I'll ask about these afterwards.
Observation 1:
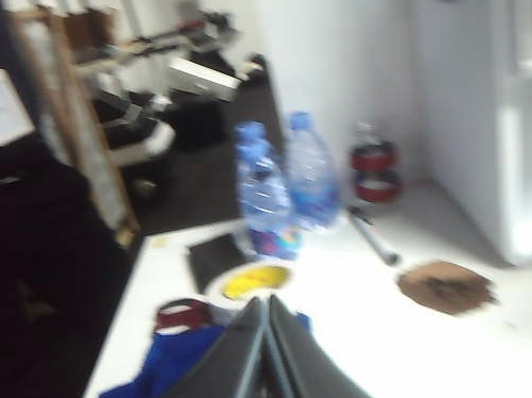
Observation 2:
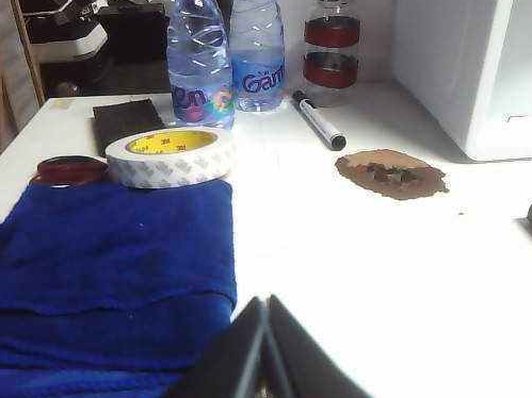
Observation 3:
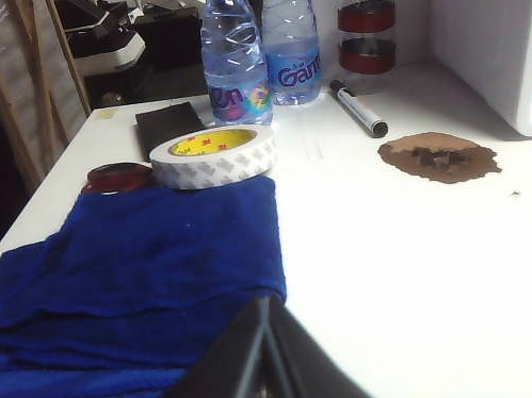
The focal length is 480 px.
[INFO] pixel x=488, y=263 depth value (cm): 31.6
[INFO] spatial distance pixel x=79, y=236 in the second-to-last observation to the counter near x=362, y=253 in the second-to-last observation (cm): 20.8
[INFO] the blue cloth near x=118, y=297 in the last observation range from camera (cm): 32.3
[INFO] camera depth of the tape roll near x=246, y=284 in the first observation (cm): 56.8
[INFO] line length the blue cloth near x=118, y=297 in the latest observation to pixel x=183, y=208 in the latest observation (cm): 9.3
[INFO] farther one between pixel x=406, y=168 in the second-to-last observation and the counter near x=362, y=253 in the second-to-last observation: pixel x=406, y=168 in the second-to-last observation
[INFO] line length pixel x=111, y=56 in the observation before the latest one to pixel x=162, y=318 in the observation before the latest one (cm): 324.1
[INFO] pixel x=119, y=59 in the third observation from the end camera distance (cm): 346.8
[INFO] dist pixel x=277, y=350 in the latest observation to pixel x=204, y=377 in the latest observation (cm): 1.2
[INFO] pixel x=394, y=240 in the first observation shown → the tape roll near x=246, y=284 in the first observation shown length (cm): 20.4
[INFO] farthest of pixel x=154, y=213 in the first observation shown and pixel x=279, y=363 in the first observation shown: pixel x=154, y=213 in the first observation shown
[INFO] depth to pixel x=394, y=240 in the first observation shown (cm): 62.9
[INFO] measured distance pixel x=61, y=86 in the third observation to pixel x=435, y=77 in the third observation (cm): 204.5
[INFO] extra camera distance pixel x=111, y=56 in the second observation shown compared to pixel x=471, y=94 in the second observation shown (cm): 277.2
